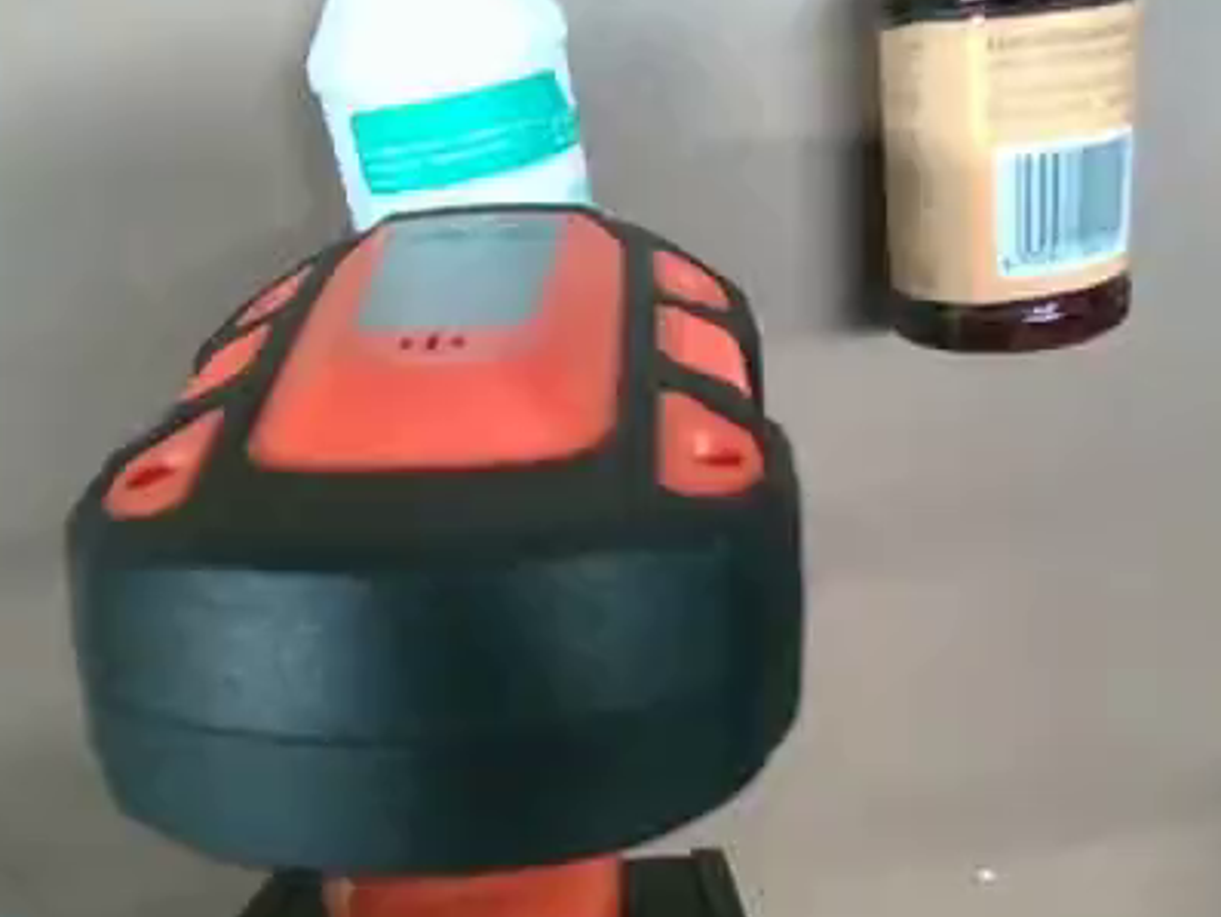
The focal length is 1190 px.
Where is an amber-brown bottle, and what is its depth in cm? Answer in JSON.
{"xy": [1004, 93], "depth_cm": 19.7}
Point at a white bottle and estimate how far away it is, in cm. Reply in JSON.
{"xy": [434, 47], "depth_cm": 19.0}
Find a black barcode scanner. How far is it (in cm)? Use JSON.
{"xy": [440, 556], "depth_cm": 7.6}
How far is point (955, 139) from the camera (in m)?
0.20
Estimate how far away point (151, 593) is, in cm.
7.9
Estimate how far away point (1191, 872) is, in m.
0.33
